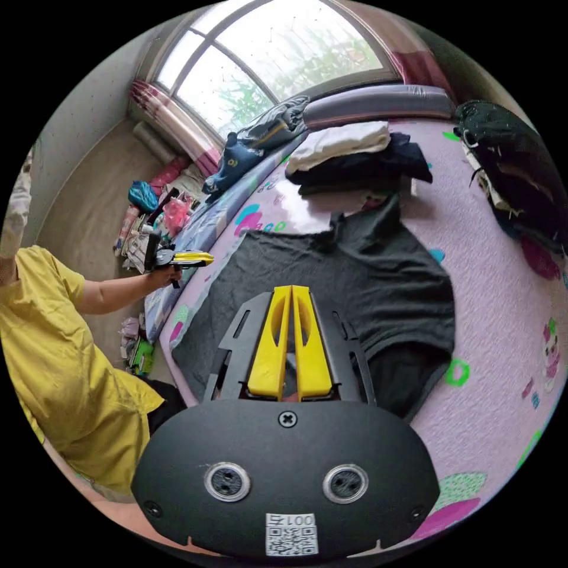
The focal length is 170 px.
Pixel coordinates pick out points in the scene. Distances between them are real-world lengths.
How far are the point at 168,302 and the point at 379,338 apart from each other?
776 millimetres

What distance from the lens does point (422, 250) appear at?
0.720ft

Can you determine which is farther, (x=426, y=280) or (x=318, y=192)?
(x=318, y=192)

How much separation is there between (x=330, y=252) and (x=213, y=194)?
1029 mm

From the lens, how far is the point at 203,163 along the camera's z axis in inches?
66.10

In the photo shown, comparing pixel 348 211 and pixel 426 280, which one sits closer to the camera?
pixel 426 280

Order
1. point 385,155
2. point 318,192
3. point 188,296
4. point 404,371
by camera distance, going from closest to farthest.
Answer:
point 404,371 < point 385,155 < point 318,192 < point 188,296

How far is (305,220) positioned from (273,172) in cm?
58.0

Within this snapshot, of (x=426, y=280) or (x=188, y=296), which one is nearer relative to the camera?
(x=426, y=280)

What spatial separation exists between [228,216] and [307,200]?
16.58 inches

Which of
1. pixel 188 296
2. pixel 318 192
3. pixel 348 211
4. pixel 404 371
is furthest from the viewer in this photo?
pixel 188 296

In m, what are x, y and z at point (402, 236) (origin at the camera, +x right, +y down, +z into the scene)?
(0.213, -0.096, 0.252)

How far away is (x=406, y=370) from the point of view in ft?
0.546

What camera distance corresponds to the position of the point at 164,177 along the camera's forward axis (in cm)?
169.0

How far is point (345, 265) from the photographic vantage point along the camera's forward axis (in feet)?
0.946

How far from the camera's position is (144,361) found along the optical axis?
1.877 metres

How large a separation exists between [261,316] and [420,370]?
21.4 cm

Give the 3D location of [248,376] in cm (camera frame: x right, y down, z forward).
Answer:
(-1.6, 3.6, 6.2)

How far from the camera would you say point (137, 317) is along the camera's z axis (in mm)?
2163

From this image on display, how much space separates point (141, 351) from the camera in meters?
1.933

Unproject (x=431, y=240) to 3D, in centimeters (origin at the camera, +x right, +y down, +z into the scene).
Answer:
(25.9, -8.6, 22.1)

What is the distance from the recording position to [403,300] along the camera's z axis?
0.209 metres

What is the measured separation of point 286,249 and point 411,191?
1.119 feet
